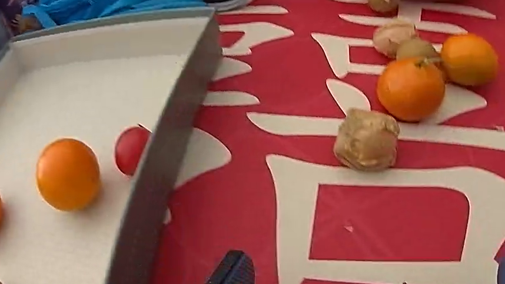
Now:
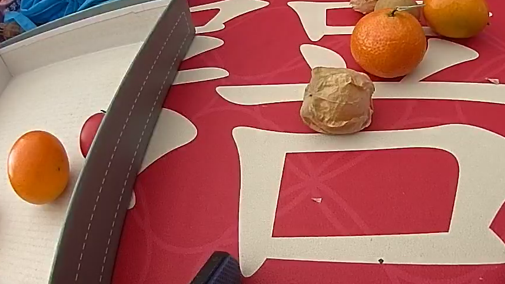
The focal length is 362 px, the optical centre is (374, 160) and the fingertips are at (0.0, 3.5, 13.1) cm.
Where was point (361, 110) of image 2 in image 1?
[388, 150]
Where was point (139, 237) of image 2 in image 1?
[177, 253]
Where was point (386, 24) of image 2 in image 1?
[413, 74]
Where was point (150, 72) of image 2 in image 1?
[188, 93]
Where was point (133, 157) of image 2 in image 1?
[169, 175]
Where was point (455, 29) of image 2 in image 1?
[468, 77]
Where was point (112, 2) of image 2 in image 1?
[141, 13]
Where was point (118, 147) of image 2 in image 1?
[157, 165]
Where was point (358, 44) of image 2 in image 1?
[385, 89]
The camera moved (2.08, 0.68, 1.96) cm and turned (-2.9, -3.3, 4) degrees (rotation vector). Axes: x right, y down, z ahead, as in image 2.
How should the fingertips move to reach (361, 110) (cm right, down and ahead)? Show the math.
Match in image 1: (388, 150)
Lens distortion: small
Corrected for the turn = (388, 150) rotated by (2.9, 3.3, -4) degrees = (408, 130)
Shift in x = 408 - 361 = 47 px
Pixels from centre = 408 - 374 = 34 px
Depth = (focal length · move right - pixels from centre · move ahead) / shift = (362 · 2.08 - 34 · 1.96) / 47 = (752.96 - 66.64) / 47 = 686.32 / 47 = 14.6 cm
Right of the camera = (x - centre x) · depth / focal length = (361 - 374) · 14.6 / 362 = -0.5 cm
Down from the camera = (y - centre y) · depth / focal length = (110 - 160) · 14.6 / 362 = -2.0 cm
Offset = (right, down, depth) - fingertips = (-0.5, -2.0, 14.6) - (0.0, 3.5, 13.1) = (-0.5, -5.5, 1.5) cm
Between the fingers? no
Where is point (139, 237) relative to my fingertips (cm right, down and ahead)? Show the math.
Match in image 1: (177, 253)
Lens distortion: too large to triangulate
Estimated depth ≈ 12.1 cm
Right of the camera ≈ -9.4 cm
Down from the camera ≈ 3.1 cm
Offset = (right, down, depth) - fingertips = (-9.4, 3.1, 12.1) - (0.0, 3.5, 13.1) = (-9.4, -0.4, -1.0) cm
Between the fingers? no
